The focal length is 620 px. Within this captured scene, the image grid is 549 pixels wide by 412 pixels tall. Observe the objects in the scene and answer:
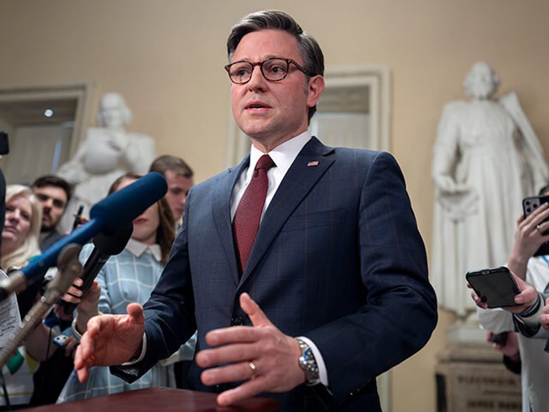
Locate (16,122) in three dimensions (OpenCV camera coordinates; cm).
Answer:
(-316, -102, 763)

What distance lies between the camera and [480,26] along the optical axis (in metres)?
6.38

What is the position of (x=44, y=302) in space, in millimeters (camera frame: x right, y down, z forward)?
(-313, 132, 850)

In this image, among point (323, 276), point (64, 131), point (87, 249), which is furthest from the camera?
point (64, 131)

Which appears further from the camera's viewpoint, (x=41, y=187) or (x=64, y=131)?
(x=64, y=131)

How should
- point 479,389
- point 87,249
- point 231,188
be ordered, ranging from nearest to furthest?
point 231,188 < point 87,249 < point 479,389

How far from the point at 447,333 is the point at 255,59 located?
4397mm

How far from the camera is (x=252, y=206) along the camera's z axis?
1529mm

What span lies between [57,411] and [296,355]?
39 cm

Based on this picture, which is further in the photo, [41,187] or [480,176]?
[480,176]

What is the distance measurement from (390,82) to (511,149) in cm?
146

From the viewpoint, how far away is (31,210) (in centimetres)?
333

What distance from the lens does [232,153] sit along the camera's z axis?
6.48 metres

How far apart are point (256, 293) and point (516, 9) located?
5994 millimetres

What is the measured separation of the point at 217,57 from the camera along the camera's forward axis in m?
6.96

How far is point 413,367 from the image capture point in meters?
5.62

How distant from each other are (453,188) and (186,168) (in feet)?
9.21

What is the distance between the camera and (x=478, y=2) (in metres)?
6.45

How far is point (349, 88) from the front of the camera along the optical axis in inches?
257

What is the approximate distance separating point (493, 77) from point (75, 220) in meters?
4.49

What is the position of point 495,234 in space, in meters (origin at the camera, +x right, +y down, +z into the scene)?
(1.93, 0.25, 5.43)

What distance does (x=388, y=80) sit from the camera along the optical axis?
6.39 m
